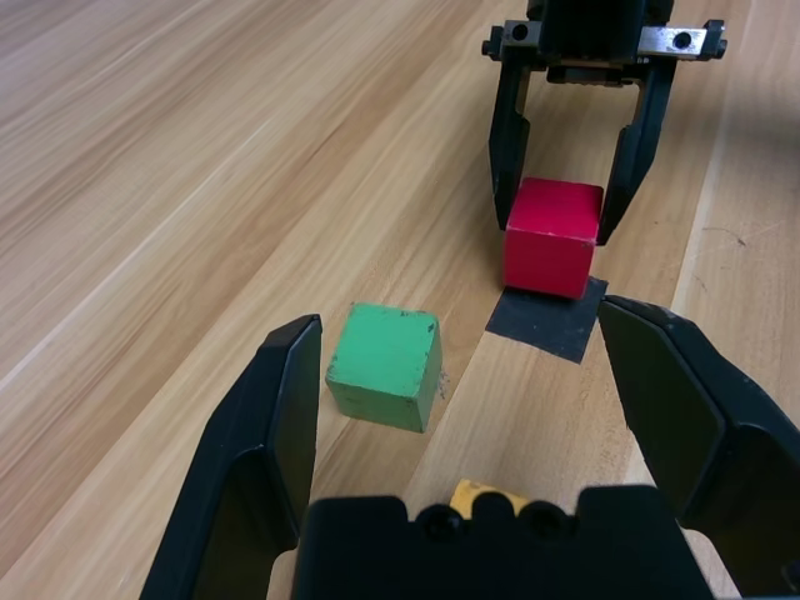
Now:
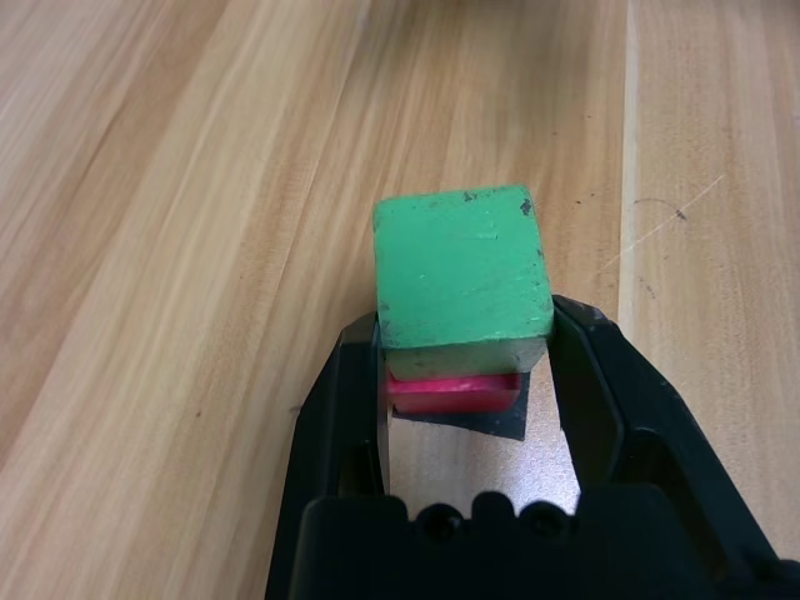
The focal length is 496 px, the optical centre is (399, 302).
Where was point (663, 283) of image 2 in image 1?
[715, 284]
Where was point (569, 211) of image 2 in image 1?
[647, 227]
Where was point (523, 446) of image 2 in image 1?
[578, 368]
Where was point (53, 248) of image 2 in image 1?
[282, 195]
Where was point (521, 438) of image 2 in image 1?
[579, 361]
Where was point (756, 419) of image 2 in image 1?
[780, 389]
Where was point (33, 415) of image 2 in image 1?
[250, 284]
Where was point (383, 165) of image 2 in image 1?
hidden
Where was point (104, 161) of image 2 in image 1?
[324, 153]
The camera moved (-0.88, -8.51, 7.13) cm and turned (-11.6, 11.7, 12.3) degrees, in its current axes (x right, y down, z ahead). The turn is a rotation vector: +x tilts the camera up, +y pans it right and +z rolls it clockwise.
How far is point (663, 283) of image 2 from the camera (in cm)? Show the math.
Same point in image 1: (715, 284)
Lens distortion: small
Corrected for the turn = (715, 284) rotated by (11.6, -11.7, -12.3) degrees = (577, 135)
Shift in y = 135 - 283 = -148 px
Pixels from centre = 135 - 302 = -167 px
Depth = (focal length * move down - pixels from centre * move ahead) / shift = (496 * (-8.51) - (-167) * 7.13) / (-148) = (-4220.96 - (-1190.71)) / (-148) = -3030.25 / (-148) = 20.5 cm
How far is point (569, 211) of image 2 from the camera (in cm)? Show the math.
Same point in image 1: (647, 227)
Lens distortion: small
Corrected for the turn = (647, 227) rotated by (11.6, -11.7, -12.3) degrees = (511, 89)
Shift in y = 89 - 211 = -122 px
Pixels from centre = 89 - 302 = -213 px
Depth = (focal length * move down - pixels from centre * move ahead) / shift = (496 * (-8.51) - (-213) * 7.13) / (-122) = (-4220.96 - (-1518.69)) / (-122) = -2702.27 / (-122) = 22.1 cm
